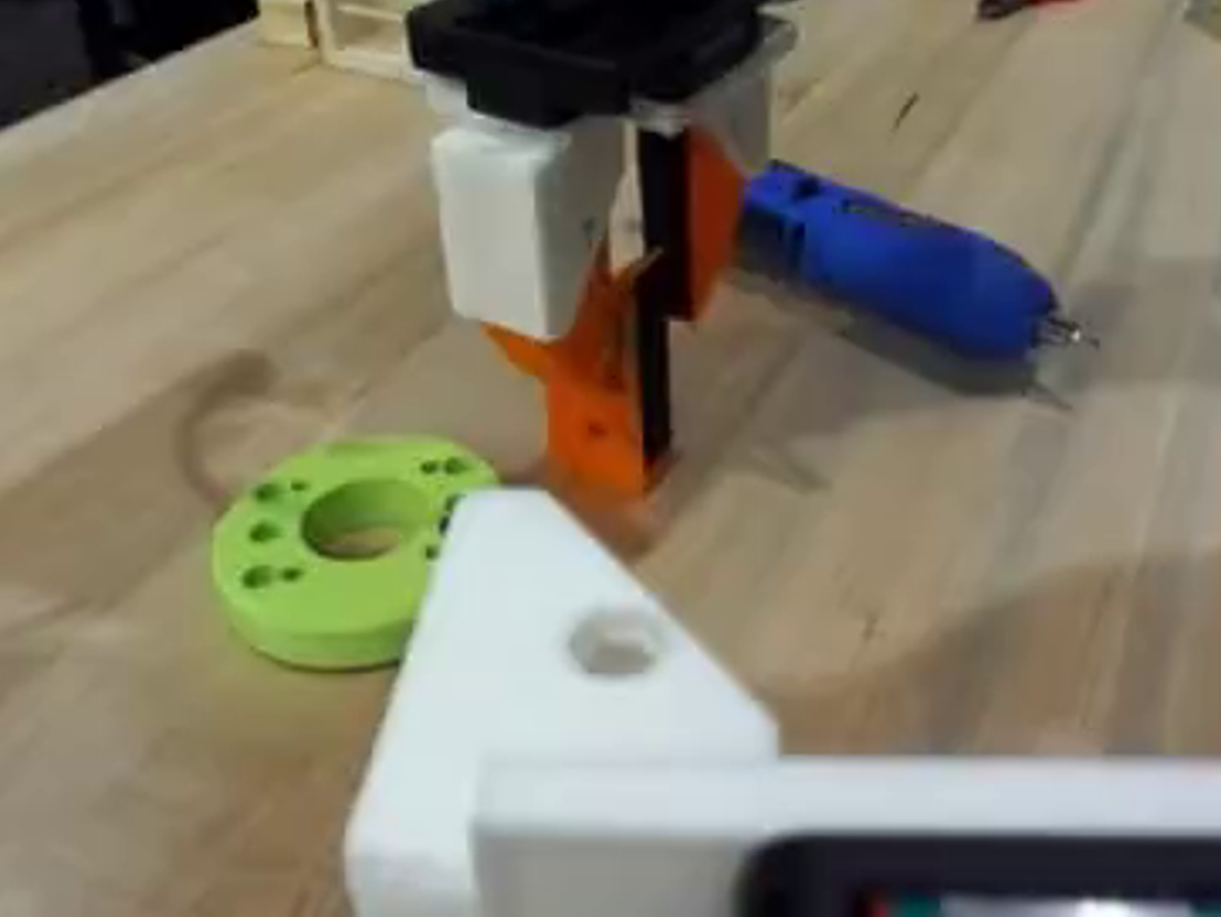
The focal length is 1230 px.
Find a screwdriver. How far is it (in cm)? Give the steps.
Location: (840, 241)
Edges: (897, 323), (941, 221)
Apparent size = sqrt((941 - 897)**2 + (323 - 221)**2) = 111 px
Physical size ~ 4.4 cm
Depth = focal length * physical size / apparent size = 1230 * 4.4 / 111 = 48.8 cm
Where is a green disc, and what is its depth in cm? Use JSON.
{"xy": [329, 532], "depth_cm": 39.0}
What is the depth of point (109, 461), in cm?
42.6
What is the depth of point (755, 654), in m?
0.363
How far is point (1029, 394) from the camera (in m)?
0.473
